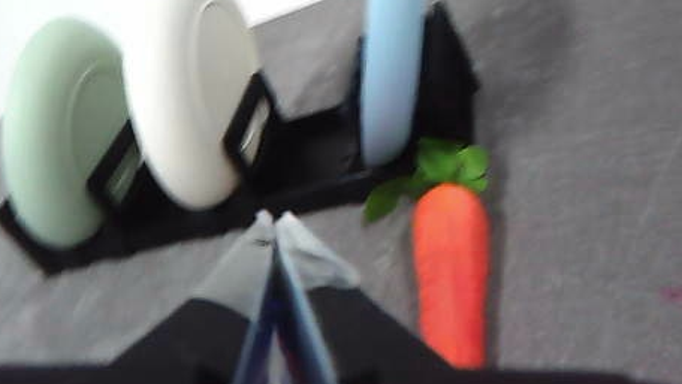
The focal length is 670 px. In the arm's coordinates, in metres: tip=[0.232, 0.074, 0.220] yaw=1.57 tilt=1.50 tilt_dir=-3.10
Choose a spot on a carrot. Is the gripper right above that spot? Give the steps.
Carrot: at (449, 226)
Where the gripper would land: below the image
Gap right in the image ≈ 0.029 m
Gap up in the image ≈ 0.190 m
Image right, in the arm's axes = (cos(yaw), sin(yaw)) = (cos(1.57), sin(1.57)) = (0.001, 1.000)
Image up, in the arm's axes = (-sin(yaw), cos(yaw)) = (-1.000, 0.001)
Move = gap right · image right + gap up · image up = 0.029 · (0.001, 1.000) + 0.190 · (-1.000, 0.001) = (-0.190, 0.029) m
Goal = tip + move = (0.232, 0.074) + (-0.190, 0.029) = (0.042, 0.103) m
Length of the move = √((-0.190)² + 0.029²) = 0.192 m
Lined up (within 0.02 m)? 0.192 ≥ 0.02, so no
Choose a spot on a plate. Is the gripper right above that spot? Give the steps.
Plate: at (66, 111)
Where the gripper would land: below the image
Gap right in the image ≈ -0.213 m
Gap up in the image ≈ 0.363 m
Image right, in the arm's axes = (cos(yaw), sin(yaw)) = (cos(1.57), sin(1.57)) = (0.001, 1.000)
Image up, in the arm's axes = (-sin(yaw), cos(yaw)) = (-1.000, 0.001)
Move = gap right · image right + gap up · image up = -0.213 · (0.001, 1.000) + 0.363 · (-1.000, 0.001) = (-0.363, -0.213) m
Goal = tip + move = (0.232, 0.074) + (-0.363, -0.213) = (-0.131, -0.139) m
Length of the move = √((-0.363)² + (-0.213)²) = 0.421 m
Lined up (within 0.02 m)? 0.421 ≥ 0.02, so no
